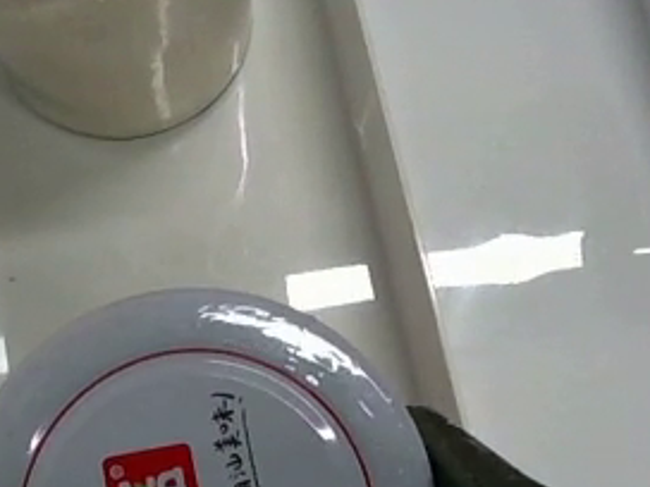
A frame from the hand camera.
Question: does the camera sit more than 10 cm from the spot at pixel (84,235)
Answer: yes

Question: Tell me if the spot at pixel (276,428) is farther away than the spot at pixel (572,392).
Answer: no

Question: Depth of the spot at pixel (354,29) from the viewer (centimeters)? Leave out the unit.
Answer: 22

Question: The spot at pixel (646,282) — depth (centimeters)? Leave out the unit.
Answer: 23

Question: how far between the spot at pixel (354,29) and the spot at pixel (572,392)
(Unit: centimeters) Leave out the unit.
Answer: 10

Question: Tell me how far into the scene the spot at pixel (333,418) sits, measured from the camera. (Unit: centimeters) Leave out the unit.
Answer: 12

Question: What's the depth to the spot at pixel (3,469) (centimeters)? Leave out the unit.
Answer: 11

